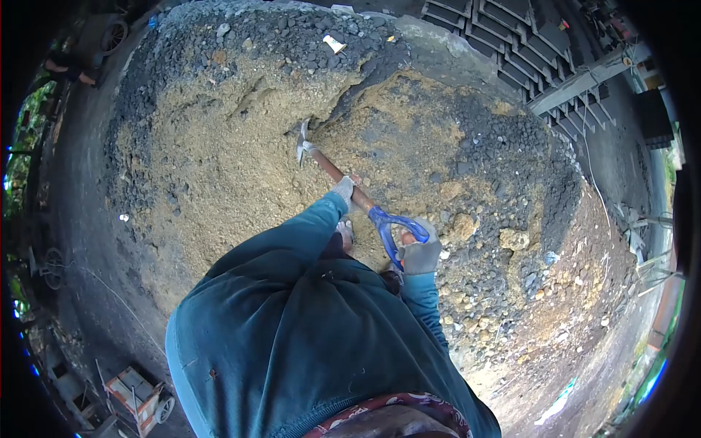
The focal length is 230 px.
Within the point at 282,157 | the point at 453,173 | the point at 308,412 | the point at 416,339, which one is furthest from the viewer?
the point at 453,173

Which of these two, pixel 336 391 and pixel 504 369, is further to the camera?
pixel 504 369

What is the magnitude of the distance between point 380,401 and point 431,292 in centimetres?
32.2

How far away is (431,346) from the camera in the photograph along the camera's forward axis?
24.0cm

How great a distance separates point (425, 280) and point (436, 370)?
0.235 m

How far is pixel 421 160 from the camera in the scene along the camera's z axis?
4.271ft

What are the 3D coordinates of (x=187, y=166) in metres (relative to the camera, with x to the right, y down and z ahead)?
(-1.022, -0.347, 1.131)

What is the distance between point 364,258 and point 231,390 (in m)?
1.247

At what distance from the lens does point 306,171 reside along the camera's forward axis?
1225 mm

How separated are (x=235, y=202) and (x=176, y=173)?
53.9 centimetres

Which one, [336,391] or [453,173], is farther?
[453,173]

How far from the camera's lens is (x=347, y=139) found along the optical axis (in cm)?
128.2

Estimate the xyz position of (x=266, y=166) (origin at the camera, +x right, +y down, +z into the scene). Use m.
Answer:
(-0.450, -0.299, 1.158)

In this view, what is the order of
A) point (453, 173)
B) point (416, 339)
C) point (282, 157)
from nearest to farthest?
point (416, 339)
point (282, 157)
point (453, 173)

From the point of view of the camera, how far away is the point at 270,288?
0.225m

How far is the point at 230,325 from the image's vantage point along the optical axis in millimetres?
142

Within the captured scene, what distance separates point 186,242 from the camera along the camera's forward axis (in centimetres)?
125.0

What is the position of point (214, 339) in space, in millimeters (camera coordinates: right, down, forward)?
(-97, 86, 125)

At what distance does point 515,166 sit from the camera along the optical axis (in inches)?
43.23

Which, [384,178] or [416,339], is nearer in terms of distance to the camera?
[416,339]

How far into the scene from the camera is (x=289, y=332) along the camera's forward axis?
16.9 cm

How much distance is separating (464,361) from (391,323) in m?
1.708

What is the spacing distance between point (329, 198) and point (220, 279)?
1.279 feet
